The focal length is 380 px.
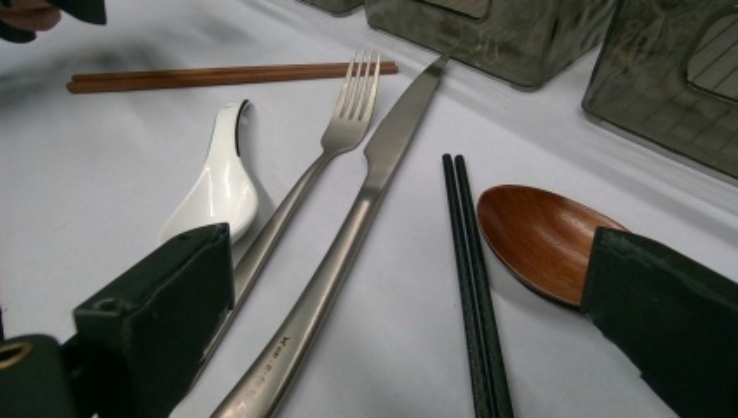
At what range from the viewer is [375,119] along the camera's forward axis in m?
0.213

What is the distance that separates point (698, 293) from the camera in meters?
0.063

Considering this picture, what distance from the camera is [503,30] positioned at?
19.8 cm

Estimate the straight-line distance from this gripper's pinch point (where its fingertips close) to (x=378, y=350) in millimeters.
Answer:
45

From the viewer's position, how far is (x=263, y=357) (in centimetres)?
13.2

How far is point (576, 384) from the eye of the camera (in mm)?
116

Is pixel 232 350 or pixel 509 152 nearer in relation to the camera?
pixel 232 350

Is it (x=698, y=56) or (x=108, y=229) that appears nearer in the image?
(x=698, y=56)

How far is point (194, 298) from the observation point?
0.219 feet

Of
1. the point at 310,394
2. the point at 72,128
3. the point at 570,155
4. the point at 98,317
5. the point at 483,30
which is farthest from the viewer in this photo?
the point at 72,128

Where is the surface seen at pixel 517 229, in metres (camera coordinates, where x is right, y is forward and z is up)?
(0.056, 0.141, -0.007)

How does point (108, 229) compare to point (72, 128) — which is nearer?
point (108, 229)

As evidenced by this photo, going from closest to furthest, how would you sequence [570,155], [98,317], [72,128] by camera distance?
[98,317], [570,155], [72,128]

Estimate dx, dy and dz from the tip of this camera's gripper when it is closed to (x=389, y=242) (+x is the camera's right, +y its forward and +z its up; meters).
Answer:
(0.000, 0.047, -0.005)

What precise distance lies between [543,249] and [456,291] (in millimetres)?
35

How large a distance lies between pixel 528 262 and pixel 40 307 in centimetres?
20.4

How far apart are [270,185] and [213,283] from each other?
0.403 feet

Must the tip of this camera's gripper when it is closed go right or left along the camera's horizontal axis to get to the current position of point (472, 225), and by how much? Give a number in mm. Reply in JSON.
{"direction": "right", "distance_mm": 34}

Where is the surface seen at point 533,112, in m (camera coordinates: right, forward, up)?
(0.087, 0.199, 0.052)

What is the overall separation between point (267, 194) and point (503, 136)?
4.80 inches

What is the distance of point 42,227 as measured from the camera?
0.646 ft

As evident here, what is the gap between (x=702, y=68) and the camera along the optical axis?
0.140m

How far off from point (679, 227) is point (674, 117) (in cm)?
4.8

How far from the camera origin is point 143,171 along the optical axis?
215 millimetres

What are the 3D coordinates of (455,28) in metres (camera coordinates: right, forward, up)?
(0.052, 0.222, 0.107)

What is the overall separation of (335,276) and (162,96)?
208mm

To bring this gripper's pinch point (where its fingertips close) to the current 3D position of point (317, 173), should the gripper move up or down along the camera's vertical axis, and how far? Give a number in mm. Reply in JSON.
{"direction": "up", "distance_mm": 27}
